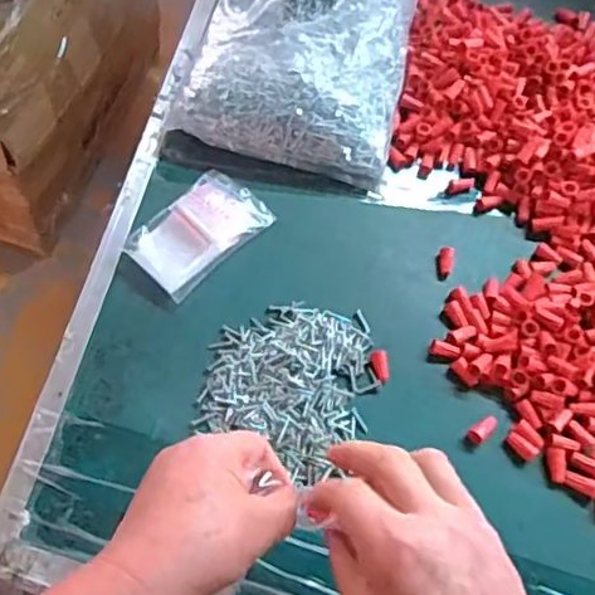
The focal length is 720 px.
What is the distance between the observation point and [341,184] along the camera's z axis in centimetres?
66.1

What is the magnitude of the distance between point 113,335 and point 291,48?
0.984 ft

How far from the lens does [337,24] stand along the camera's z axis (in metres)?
0.66

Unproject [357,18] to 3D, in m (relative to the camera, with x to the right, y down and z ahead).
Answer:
(0.053, -0.258, 0.664)

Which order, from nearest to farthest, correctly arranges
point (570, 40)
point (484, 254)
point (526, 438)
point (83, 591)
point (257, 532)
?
point (83, 591)
point (257, 532)
point (526, 438)
point (484, 254)
point (570, 40)

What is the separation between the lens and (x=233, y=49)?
65.9 cm

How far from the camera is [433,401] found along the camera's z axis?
0.57 meters

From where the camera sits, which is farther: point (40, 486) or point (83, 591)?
point (40, 486)

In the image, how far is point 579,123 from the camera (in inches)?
26.57

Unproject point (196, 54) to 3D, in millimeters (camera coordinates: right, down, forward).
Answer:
(-101, -241, 695)

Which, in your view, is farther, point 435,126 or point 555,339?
point 435,126

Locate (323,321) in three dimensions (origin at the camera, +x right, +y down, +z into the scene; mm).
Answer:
(18, 18, 579)

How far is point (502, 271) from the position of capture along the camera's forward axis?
621 mm

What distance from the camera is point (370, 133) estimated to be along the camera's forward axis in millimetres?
635

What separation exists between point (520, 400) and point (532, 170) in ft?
0.67

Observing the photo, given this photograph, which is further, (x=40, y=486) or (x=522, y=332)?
(x=522, y=332)

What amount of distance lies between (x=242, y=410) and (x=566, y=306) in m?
0.27

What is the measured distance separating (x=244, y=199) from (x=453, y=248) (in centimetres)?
18.1

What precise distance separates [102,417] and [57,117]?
2.656 feet

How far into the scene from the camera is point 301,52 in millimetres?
637

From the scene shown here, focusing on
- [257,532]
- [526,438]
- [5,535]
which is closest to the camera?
[257,532]

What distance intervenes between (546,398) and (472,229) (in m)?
0.16

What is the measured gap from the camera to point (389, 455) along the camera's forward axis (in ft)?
1.26
